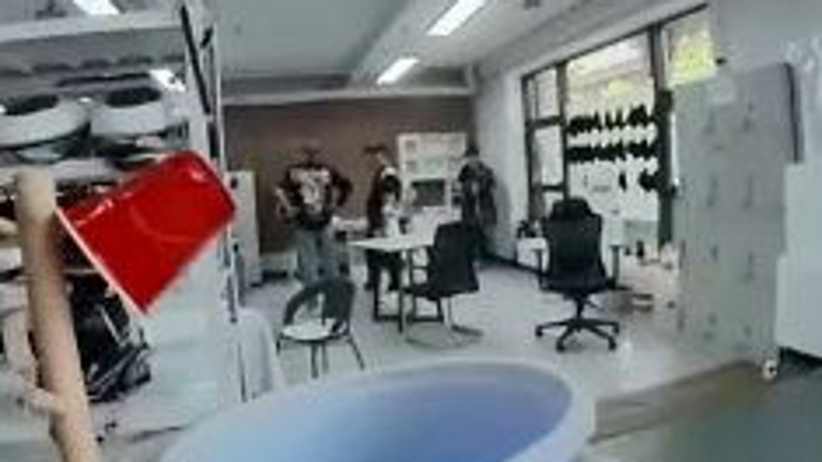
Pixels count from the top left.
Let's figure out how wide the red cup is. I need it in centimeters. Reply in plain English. Close to 5.4 centimeters.
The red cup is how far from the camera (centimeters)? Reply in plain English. Somewhere near 25.8 centimeters.
